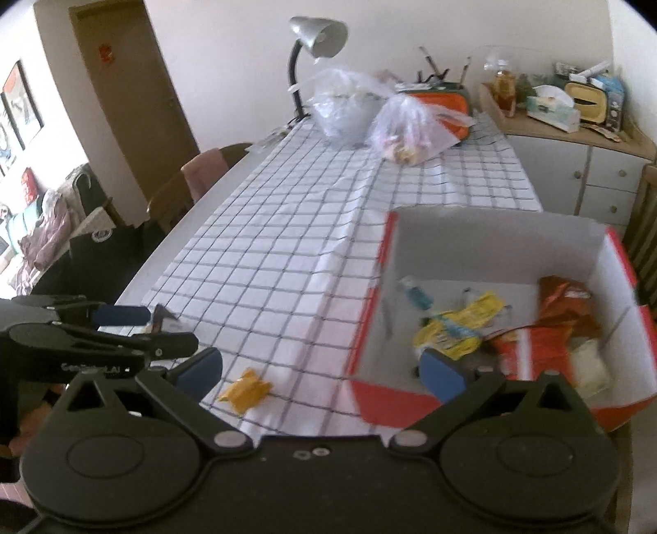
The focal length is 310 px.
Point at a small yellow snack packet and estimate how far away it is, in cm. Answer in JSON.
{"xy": [244, 388], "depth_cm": 30.7}
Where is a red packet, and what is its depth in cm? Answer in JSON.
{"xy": [541, 349], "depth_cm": 22.1}
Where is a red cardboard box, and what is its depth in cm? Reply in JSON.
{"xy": [373, 298], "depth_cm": 25.1}
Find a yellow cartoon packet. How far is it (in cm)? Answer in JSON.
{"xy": [456, 328], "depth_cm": 27.4}
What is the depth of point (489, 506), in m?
0.034
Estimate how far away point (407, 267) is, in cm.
38.0
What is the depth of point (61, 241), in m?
1.336
